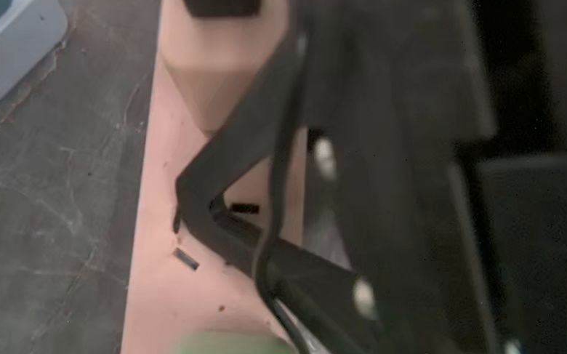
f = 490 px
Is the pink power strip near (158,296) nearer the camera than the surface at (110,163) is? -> yes
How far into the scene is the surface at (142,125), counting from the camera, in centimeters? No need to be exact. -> 17 centimeters
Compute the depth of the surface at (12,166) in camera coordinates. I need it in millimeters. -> 160 millimeters
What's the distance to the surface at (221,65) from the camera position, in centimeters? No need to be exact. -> 9 centimeters
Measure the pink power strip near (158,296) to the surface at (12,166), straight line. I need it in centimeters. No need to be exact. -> 8 centimeters
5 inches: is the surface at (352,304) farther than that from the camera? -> no
